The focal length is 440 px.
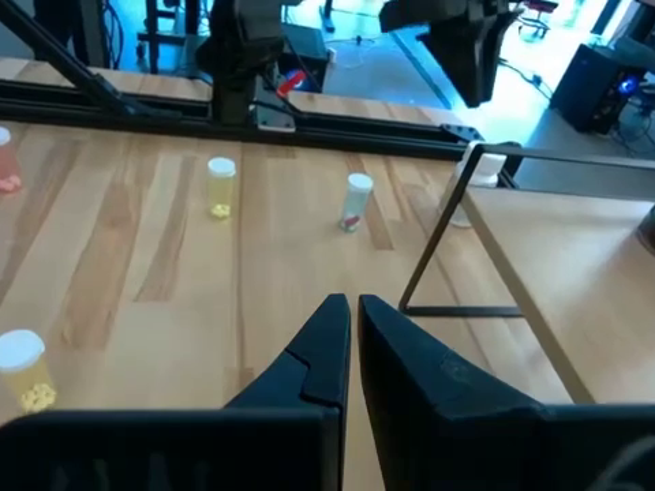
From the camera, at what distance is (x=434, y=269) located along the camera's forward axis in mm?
468

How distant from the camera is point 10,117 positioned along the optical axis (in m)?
0.527

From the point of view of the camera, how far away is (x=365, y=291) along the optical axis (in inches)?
16.73

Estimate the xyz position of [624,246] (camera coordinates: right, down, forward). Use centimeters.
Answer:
(19.8, 0.0, 29.7)

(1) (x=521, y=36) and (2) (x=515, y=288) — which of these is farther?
(1) (x=521, y=36)

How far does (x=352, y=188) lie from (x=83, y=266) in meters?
0.261

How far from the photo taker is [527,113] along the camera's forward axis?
3082 millimetres

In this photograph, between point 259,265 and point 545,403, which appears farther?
point 259,265

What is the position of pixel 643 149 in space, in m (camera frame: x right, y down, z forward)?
(2.101, -0.640, 2.954)

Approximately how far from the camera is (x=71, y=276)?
37.4 centimetres

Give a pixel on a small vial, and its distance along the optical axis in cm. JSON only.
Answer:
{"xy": [355, 201], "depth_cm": 46.3}

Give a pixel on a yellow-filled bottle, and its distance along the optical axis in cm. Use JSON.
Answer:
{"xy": [220, 190], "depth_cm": 44.7}

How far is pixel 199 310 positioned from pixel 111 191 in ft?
0.623

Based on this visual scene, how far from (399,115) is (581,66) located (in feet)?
9.937

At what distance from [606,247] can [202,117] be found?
484 millimetres

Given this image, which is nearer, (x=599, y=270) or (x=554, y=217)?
(x=599, y=270)

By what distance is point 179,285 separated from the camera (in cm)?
38.9

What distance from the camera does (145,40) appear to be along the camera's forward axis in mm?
2567

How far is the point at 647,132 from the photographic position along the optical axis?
10.397ft
